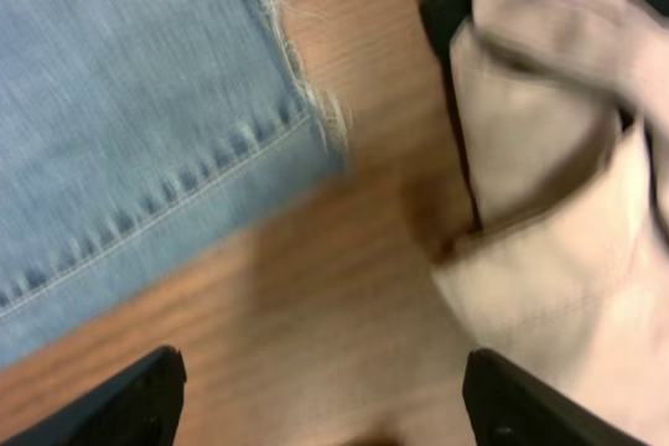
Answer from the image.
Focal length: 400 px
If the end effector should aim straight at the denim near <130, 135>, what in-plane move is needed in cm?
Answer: left by 7.5; up by 3.7
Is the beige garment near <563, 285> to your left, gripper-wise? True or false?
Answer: False.
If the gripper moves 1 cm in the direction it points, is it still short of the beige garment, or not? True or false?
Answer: True.
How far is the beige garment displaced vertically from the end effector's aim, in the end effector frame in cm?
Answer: up by 1.0
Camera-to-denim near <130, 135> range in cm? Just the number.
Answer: 15.5
